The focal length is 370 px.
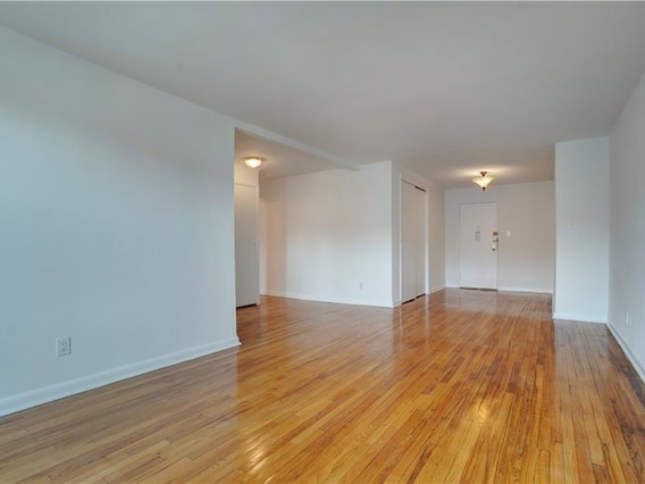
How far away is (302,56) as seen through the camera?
2596 millimetres

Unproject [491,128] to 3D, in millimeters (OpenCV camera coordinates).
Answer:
(1928, -1292, 4187)

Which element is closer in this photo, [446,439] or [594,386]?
[446,439]

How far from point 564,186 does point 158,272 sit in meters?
5.05

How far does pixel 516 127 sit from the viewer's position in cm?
416

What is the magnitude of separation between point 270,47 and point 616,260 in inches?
167

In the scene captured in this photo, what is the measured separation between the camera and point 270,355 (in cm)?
354

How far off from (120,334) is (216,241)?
1.20 meters

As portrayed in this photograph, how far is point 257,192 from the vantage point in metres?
6.66

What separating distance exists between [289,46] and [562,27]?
1708 mm

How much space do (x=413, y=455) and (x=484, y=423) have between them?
23.0 inches

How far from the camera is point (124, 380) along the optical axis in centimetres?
289

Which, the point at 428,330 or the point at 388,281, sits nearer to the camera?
the point at 428,330

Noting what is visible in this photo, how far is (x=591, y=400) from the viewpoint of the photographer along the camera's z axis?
2.43m

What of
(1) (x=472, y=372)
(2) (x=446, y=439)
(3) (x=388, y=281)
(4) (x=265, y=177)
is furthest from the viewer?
(4) (x=265, y=177)

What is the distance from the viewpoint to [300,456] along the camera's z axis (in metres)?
1.84

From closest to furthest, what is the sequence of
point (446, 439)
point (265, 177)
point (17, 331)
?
point (446, 439) → point (17, 331) → point (265, 177)

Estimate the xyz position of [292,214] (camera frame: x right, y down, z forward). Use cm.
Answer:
(-59, -55, 722)

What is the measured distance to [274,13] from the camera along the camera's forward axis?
2111 millimetres

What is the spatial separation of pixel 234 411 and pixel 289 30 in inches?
95.0

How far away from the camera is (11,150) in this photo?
93.0 inches

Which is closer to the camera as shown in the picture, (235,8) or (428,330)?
(235,8)

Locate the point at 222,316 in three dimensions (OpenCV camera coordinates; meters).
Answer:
(-1.02, 0.76, 3.76)
